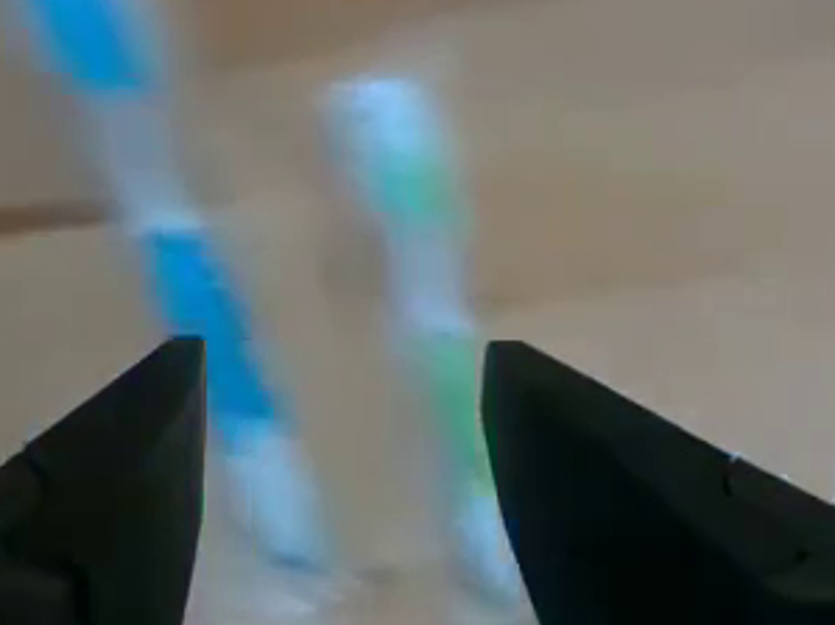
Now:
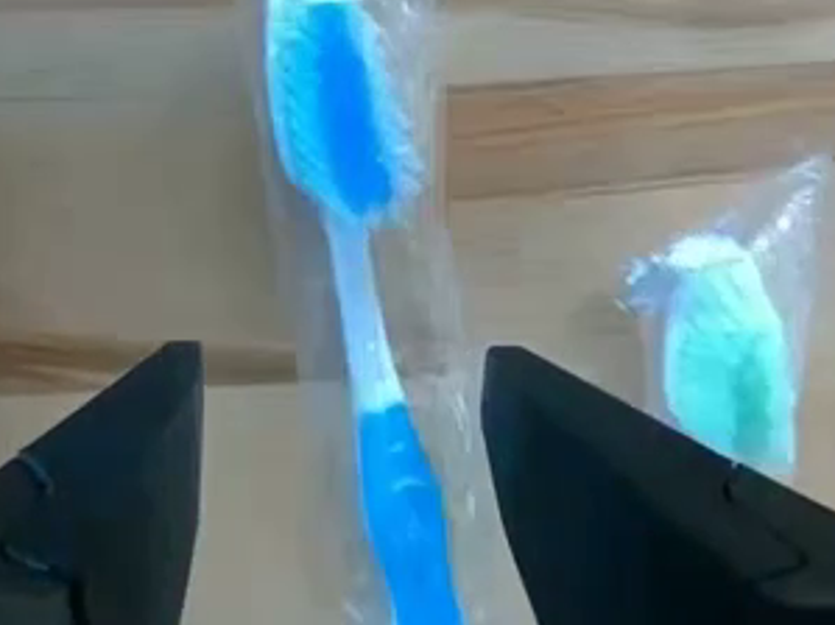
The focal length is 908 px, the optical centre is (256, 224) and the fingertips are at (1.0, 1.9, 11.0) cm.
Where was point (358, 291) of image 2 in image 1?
[137, 156]
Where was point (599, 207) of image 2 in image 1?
[303, 62]
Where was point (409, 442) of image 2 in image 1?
[208, 260]
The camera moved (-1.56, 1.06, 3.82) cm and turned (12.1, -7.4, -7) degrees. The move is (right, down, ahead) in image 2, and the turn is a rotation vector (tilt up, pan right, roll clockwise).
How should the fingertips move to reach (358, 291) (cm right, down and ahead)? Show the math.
In image 1: (137, 156)
Lens distortion: small
Without the rotation = (137, 156) rotated by (-12.1, 7.4, 7) degrees = (252, 341)
Parallax in x = 252 - 358 = -106 px
Pixels from centre = 252 - 256 = -4 px
Depth = (focal length * move right - pixels from centre * move ahead) / parallax = (908 * (-1.56) - (-4) * 3.82) / (-106) = (-1416.48 - (-15.28)) / (-106) = -1401.2 / (-106) = 13.2 cm
Right of the camera = (x - centre x) * depth / focal length = (358 - 256) * 13.2 / 908 = 1.5 cm
Down from the camera = (y - centre y) * depth / focal length = (291 - 224) * 13.2 / 908 = 1.0 cm
Offset = (right, down, depth) - fingertips = (1.5, 1.0, 13.2) - (1.0, 1.9, 11.0) = (0.5, -0.9, 2.2) cm
Between the fingers? no
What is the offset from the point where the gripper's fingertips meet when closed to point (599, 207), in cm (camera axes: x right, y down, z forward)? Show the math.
In image 1: (303, 62)
Lens distortion: small
Without the rotation = (303, 62) rotated by (-12.1, 7.4, 7) degrees = (428, 268)
Parallax in x = 428 - 599 = -171 px
Pixels from centre = 428 - 256 = 172 px
Depth = (focal length * move right - pixels from centre * move ahead) / parallax = (908 * (-1.56) - 172 * 3.82) / (-171) = (-1416.48 - 657.04) / (-171) = -2073.52 / (-171) = 12.1 cm
Right of the camera = (x - centre x) * depth / focal length = (599 - 256) * 12.1 / 908 = 4.6 cm
Down from the camera = (y - centre y) * depth / focal length = (207 - 224) * 12.1 / 908 = -0.2 cm
Offset = (right, down, depth) - fingertips = (4.6, -0.2, 12.1) - (1.0, 1.9, 11.0) = (3.6, -2.1, 1.1) cm
Between the fingers? no
